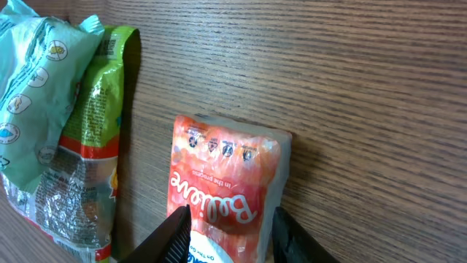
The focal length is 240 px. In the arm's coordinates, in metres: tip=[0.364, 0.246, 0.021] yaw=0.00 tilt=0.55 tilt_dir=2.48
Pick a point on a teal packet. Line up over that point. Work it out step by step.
Teal packet: pixel (47, 47)
Spot straight below the gripper: (234, 214)
Offset right in the image ≈ -0.122 m
Offset up in the image ≈ 0.079 m
Image right, in the arm's axes = (cos(yaw), sin(yaw)) = (cos(0.00), sin(0.00)) = (1.000, 0.000)
Image up, in the arm's axes = (-sin(yaw), cos(yaw)) = (0.000, 1.000)
Move = offset right × image right + offset up × image up = -0.122 × (1.000, 0.000) + 0.079 × (0.000, 1.000) = (-0.122, 0.079) m
Target = tip + move = (0.364, 0.246) + (-0.122, 0.079) = (0.242, 0.325) m
Distance to move = √((-0.122)² + 0.079²) = 0.145 m
Lined up before the move (within 0.02 m)? 0.145 ≥ 0.02, so no
